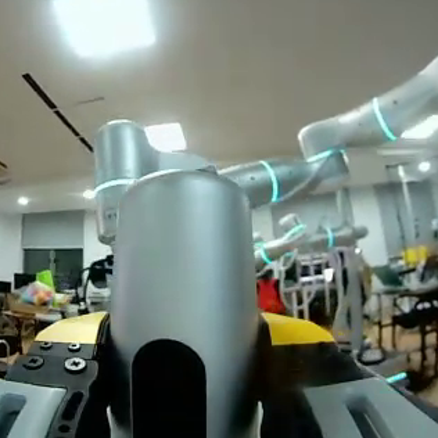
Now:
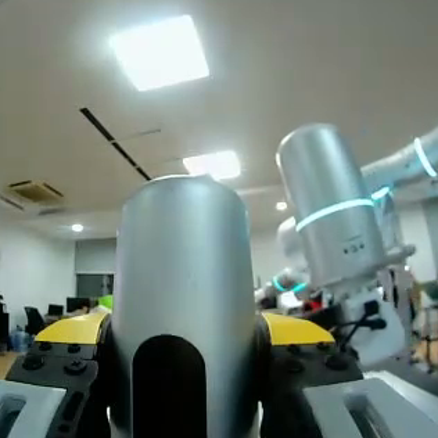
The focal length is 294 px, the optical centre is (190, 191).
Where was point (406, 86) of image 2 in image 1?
[366, 68]
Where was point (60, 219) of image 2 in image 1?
[5, 192]
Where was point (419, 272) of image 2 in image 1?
[370, 255]
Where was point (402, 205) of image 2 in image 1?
[354, 188]
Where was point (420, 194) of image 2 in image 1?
[373, 177]
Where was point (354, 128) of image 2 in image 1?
[307, 106]
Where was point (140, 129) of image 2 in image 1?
[83, 97]
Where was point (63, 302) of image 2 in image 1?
[10, 279]
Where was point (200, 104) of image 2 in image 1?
[145, 72]
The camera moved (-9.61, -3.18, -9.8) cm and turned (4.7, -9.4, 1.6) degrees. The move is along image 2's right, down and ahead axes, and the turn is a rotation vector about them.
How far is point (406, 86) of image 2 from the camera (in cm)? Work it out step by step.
Match in image 1: (366, 68)
Lens distortion: too large to triangulate
Depth by eye ≈ 210.0 cm
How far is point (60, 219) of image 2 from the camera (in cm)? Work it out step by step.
Match in image 1: (5, 192)
Lens distortion: too large to triangulate
Depth by eye ≈ 490.3 cm
